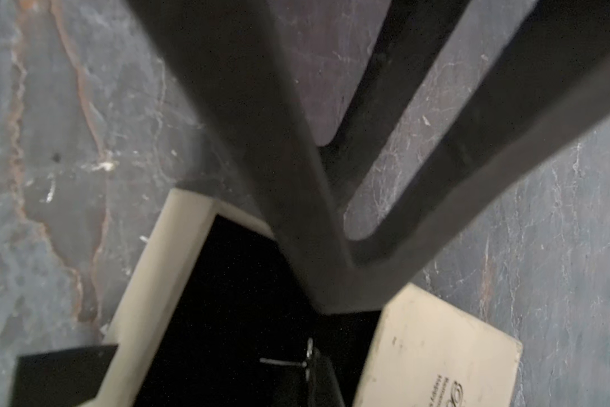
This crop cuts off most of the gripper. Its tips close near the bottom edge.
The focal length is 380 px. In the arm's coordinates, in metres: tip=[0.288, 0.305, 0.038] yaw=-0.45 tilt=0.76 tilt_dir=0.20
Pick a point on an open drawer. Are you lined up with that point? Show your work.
Open drawer: pixel (143, 299)
Going straight down, the gripper lands at: (250, 354)
Gap right in the image ≈ -0.035 m
Gap up in the image ≈ 0.026 m
Image right, in the arm's axes = (cos(yaw), sin(yaw)) = (cos(-0.45), sin(-0.45)) = (0.900, -0.435)
Image up, in the arm's axes = (-sin(yaw), cos(yaw)) = (0.435, 0.900)
Move = gap right × image right + gap up × image up = -0.035 × (0.900, -0.435) + 0.026 × (0.435, 0.900) = (-0.020, 0.039) m
Target = tip + move = (0.288, 0.305) + (-0.020, 0.039) = (0.268, 0.344) m
Distance to move = √((-0.020)² + 0.039²) = 0.044 m
Lined up (within 0.02 m)? 0.044 ≥ 0.02, so no
